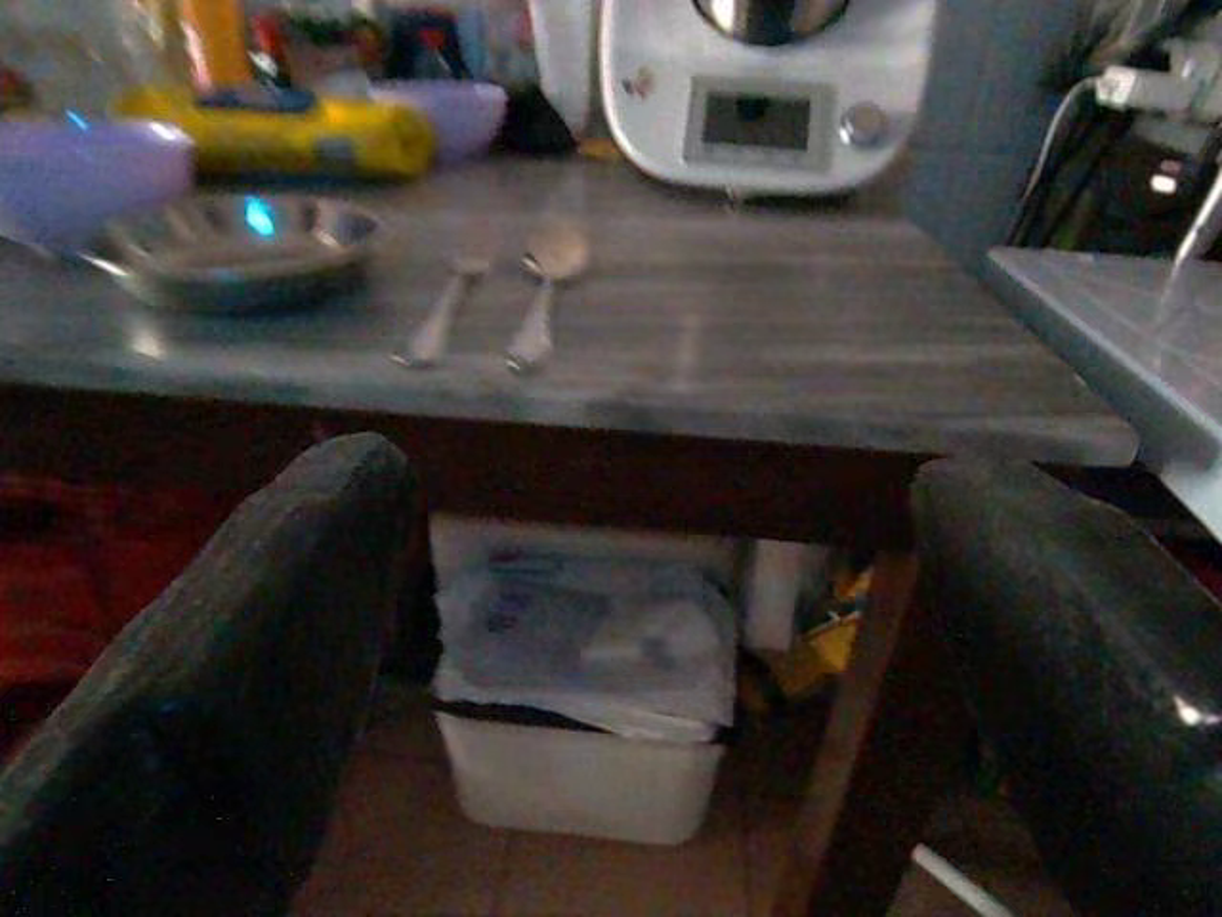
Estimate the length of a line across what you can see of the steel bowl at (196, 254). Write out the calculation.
Physical span ≈ 15.3 cm
Edges: (88, 254), (369, 254)
Apparent span = 369 - 88 = 281 px
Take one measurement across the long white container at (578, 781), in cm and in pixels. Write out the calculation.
Physical span ≈ 29.7 cm
Edges: (451, 767), (709, 797)
Apparent span = √((709 - 451)² + (797 - 767)²) = 260 px
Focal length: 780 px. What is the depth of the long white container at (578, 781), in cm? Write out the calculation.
Distance from the camera = focal length × physical span / apparent span = 780 × 29.7 / 260 = 89.1 cm
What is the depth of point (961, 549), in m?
0.09
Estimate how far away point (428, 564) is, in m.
1.06
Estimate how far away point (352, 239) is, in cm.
47.9
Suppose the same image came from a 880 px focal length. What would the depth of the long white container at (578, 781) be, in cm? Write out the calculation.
Distance from the camera = focal length × physical span / apparent span = 880 × 29.7 / 260 = 100.5 cm
